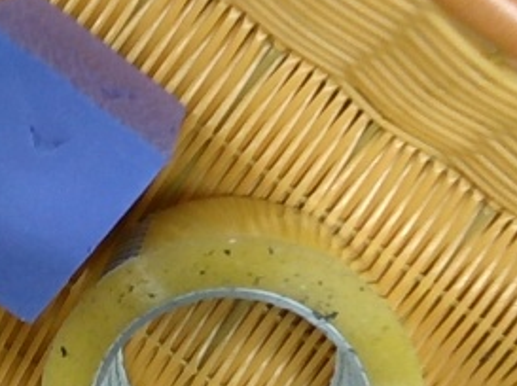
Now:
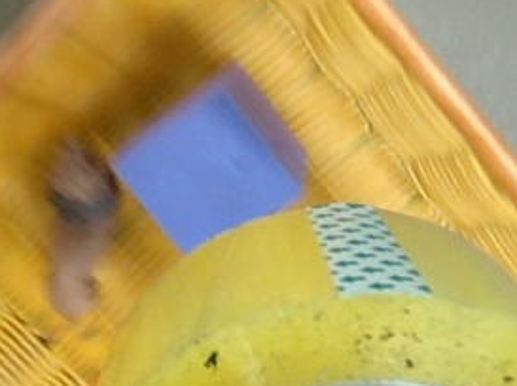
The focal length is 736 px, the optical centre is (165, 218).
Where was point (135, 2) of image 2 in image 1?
out of view
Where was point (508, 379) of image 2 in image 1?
moved
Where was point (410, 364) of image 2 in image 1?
moved
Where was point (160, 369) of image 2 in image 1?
moved
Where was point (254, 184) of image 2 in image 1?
[80, 164]
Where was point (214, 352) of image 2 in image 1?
moved
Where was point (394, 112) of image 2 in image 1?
out of view
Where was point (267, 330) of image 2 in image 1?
moved
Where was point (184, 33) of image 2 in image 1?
out of view
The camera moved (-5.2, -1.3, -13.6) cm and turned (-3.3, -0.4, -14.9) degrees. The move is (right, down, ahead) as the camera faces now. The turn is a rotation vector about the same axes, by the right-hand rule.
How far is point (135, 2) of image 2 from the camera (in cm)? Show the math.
Match in image 1: out of view, so can't triangulate
Estimated depth ≈ 32.0 cm
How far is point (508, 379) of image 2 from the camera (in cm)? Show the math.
Match in image 1: it moved, so can't triangulate
Estimated depth ≈ 10.7 cm
